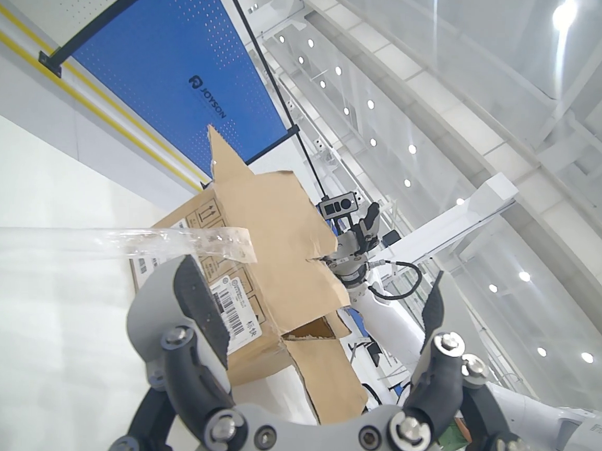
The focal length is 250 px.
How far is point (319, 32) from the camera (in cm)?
636.7
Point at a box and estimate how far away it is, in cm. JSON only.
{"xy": [279, 303], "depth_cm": 28.0}
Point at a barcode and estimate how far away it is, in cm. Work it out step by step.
Pixel: (225, 297)
Opposite edges: (223, 290), (239, 334)
Apparent span = √((239 - 223)² + (334 - 290)²) = 47 px
Real span ≈ 5.5 cm
Distance = focal length × real span / apparent span = 250 × 5.5 / 47 = 29.3 cm
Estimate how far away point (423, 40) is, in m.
4.79
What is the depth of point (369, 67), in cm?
598.2
